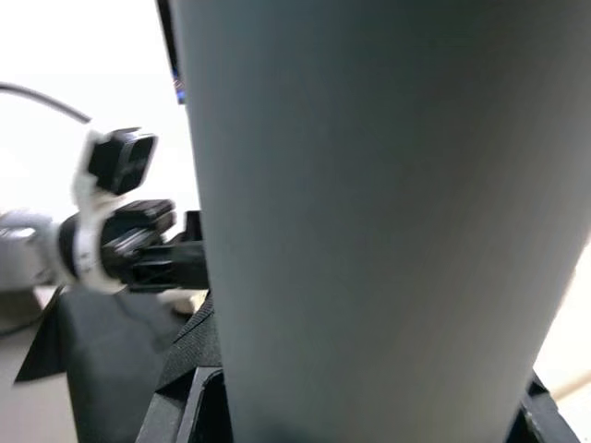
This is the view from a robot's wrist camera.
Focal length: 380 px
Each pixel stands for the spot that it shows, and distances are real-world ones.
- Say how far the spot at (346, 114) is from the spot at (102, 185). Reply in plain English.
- I get 8.8 in.
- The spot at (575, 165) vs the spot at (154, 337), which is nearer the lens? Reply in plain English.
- The spot at (575, 165) is nearer the lens.
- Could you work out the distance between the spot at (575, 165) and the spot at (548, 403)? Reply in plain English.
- roughly 1.8 in
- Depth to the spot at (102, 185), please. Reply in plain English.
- About 8.8 in.
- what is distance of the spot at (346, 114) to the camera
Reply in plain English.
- About 1.4 in from the camera.
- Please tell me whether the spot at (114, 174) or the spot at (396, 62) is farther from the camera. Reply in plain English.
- I'd go with the spot at (114, 174).
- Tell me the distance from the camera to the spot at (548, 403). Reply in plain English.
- 2.5 in.
